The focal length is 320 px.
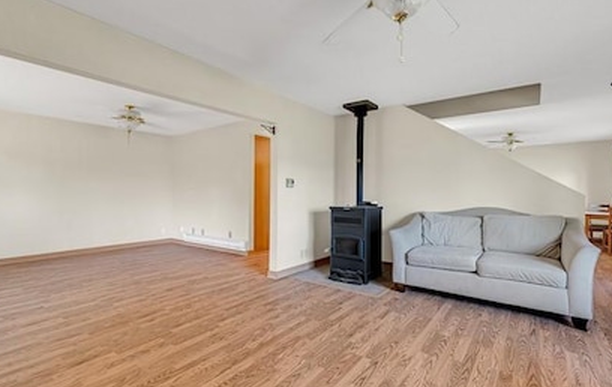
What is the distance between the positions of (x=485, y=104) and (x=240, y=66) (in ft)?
11.5

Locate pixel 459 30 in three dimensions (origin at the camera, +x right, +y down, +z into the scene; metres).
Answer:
(1.13, -1.21, 2.48)

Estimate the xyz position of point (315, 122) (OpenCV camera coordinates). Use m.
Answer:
(0.12, -1.05, 4.78)

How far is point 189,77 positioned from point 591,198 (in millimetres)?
9351

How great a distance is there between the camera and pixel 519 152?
890 cm

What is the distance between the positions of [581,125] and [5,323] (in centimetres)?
841

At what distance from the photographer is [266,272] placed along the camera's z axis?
4.41 meters

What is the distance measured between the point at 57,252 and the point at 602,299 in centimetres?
748

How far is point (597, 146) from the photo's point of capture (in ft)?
25.6

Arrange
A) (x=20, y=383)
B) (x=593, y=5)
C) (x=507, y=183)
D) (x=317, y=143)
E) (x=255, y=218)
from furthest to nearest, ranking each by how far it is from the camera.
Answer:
(x=255, y=218) > (x=317, y=143) > (x=507, y=183) > (x=593, y=5) > (x=20, y=383)

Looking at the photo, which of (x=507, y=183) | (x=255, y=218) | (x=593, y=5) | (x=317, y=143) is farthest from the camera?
(x=255, y=218)

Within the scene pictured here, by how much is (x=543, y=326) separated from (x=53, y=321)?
164 inches

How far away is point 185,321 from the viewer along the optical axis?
2.68m

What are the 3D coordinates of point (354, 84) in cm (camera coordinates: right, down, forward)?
(53, -123, 372)

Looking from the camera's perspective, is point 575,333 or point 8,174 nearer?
point 575,333

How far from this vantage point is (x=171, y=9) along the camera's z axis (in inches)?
85.9

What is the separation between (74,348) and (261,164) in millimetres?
4469

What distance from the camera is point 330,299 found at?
337cm

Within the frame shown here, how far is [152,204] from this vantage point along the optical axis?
21.5 ft

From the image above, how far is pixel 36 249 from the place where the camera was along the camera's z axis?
4.93 metres

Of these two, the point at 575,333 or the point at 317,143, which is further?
the point at 317,143

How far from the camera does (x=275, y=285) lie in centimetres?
380

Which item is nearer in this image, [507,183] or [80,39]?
[80,39]
